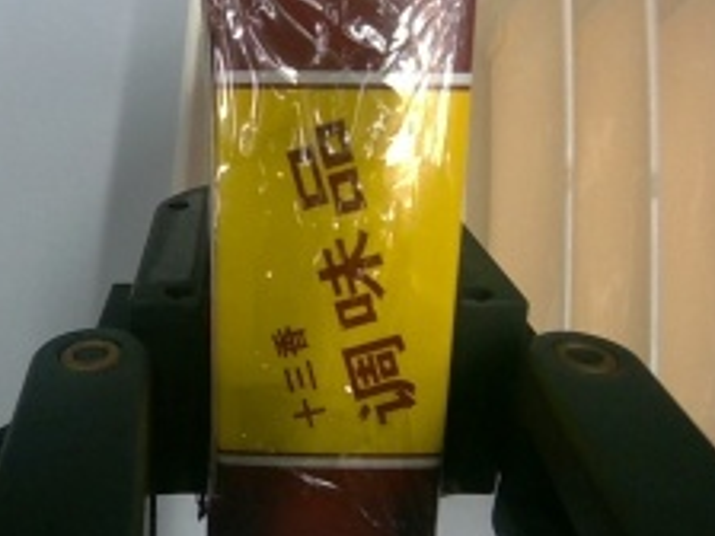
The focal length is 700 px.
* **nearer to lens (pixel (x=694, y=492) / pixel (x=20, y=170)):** pixel (x=694, y=492)
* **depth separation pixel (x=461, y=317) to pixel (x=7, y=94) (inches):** 6
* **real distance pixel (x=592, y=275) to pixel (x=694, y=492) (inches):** 7
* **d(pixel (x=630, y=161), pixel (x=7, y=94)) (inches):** 9
